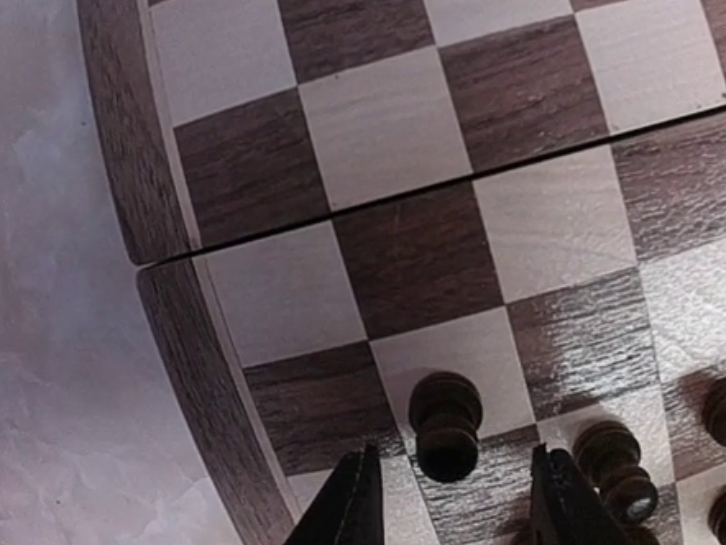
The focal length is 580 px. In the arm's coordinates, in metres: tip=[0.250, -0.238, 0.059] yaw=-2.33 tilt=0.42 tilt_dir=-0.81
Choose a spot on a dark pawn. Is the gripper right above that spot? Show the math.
Dark pawn: pixel (444, 424)
Going straight down, the gripper lands at: (455, 466)
Offset right in the image ≈ -0.002 m
Offset up in the image ≈ 0.008 m
Image right, in the arm's axes = (cos(yaw), sin(yaw)) = (cos(-2.33), sin(-2.33)) = (-0.688, -0.725)
Image up, in the arm's axes = (-sin(yaw), cos(yaw)) = (0.725, -0.688)
Move = offset right × image right + offset up × image up = -0.002 × (-0.688, -0.725) + 0.008 × (0.725, -0.688) = (0.007, -0.004) m
New position = tip + move = (0.250, -0.238) + (0.007, -0.004) = (0.257, -0.242) m
Length of the move = √(0.007² + (-0.004)²) = 0.008 m
Lined up (within 0.02 m)? 0.008 < 0.02, so yes
